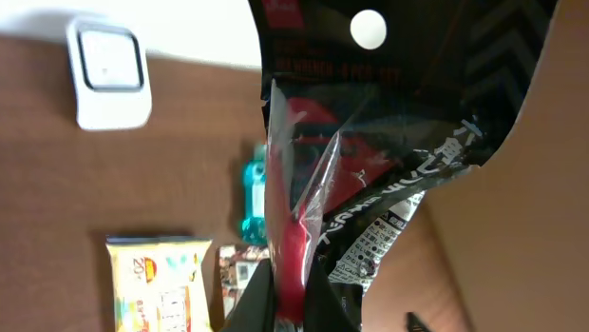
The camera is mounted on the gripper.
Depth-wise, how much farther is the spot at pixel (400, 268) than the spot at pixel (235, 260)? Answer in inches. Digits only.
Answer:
10.2
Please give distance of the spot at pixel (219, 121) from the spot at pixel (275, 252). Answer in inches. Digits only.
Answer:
20.3
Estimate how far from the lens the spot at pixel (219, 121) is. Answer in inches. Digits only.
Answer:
22.4
